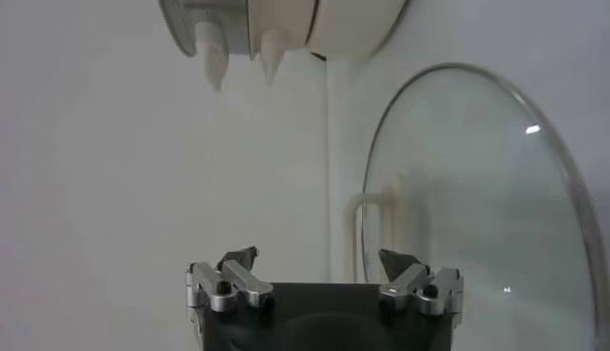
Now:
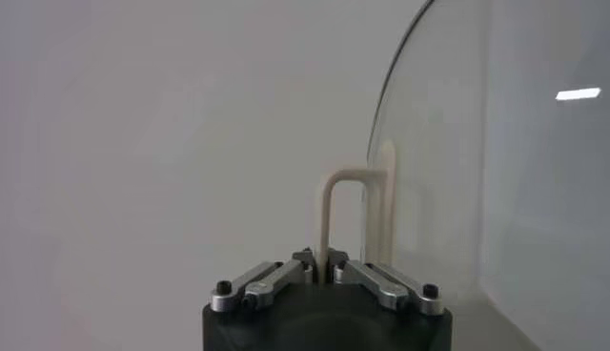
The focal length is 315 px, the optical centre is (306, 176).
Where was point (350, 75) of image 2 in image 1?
[207, 140]
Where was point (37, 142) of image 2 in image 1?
out of view
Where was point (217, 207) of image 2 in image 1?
[59, 272]
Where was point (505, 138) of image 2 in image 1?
[337, 201]
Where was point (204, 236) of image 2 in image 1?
[39, 306]
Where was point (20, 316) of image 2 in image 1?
out of view
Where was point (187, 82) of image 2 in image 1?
[37, 139]
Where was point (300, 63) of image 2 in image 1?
[159, 127]
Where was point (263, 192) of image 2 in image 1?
[114, 254]
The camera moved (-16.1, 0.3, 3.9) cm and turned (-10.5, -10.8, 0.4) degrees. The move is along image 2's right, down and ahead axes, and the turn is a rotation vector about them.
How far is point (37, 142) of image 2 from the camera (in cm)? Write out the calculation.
Same point in image 1: out of view, so can't triangulate
Depth by eye ~ 66.6 cm
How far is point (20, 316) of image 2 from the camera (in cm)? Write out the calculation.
Same point in image 1: out of view, so can't triangulate
Depth by eye ~ 72.0 cm
